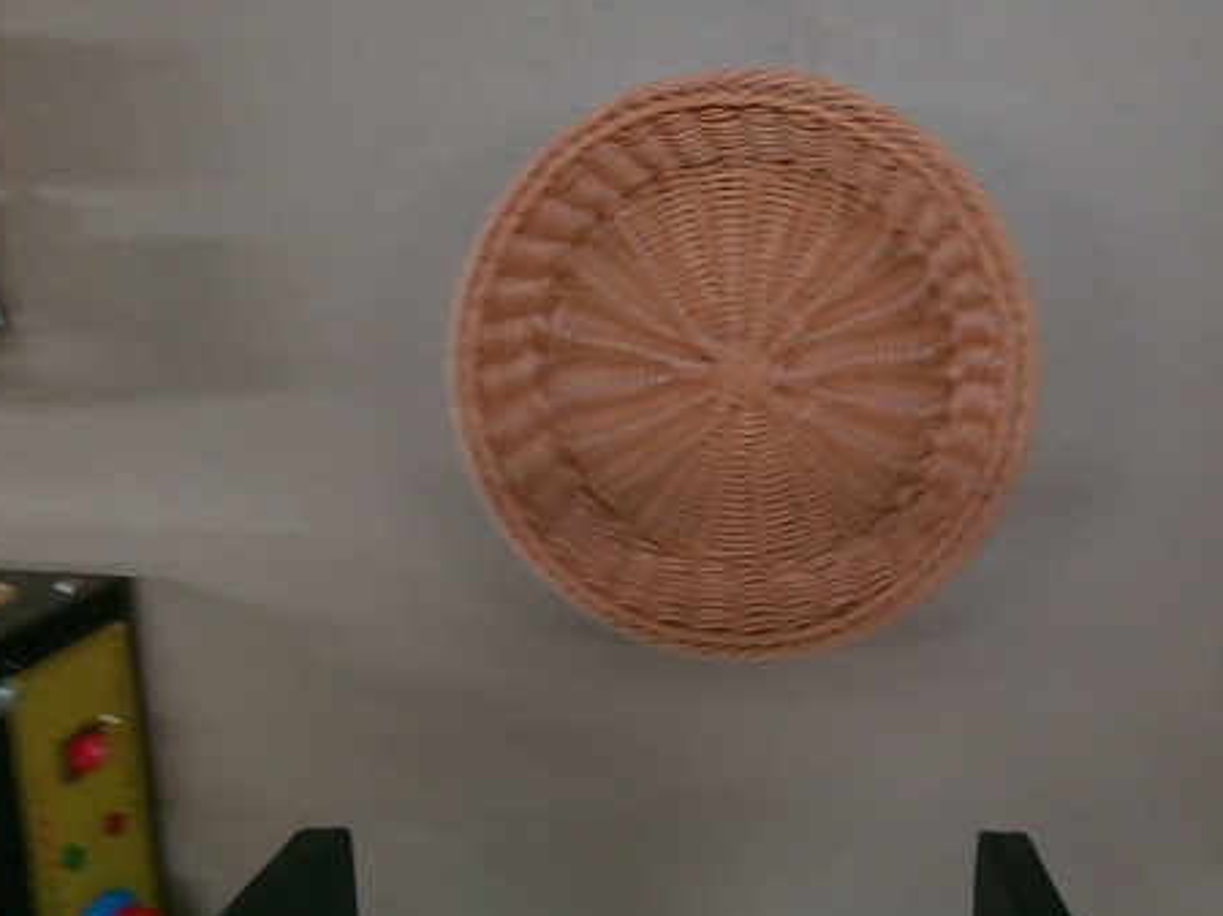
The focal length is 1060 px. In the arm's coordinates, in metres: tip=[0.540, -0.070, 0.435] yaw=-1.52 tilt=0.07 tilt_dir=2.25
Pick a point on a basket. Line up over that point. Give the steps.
Basket: pixel (746, 362)
Spot straight below the gripper: (769, 444)
Gap right in the picture: about -0.013 m
Gap up in the picture: about 0.045 m
Picture right, in the arm's axes = (cos(yaw), sin(yaw)) = (cos(-1.52), sin(-1.52)) = (0.051, -0.999)
Picture up, in the arm's axes = (-sin(yaw), cos(yaw)) = (0.999, 0.051)
Move = gap right * picture right + gap up * picture up = -0.013 * (0.051, -0.999) + 0.045 * (0.999, 0.051) = (0.044, 0.015) m
New position = tip + move = (0.540, -0.070) + (0.044, 0.015) = (0.584, -0.055) m
Distance to move = sqrt(0.044^2 + 0.015^2) = 0.046 m
Lined up before moving (within 0.02 m)? 0.046 >= 0.02, so no
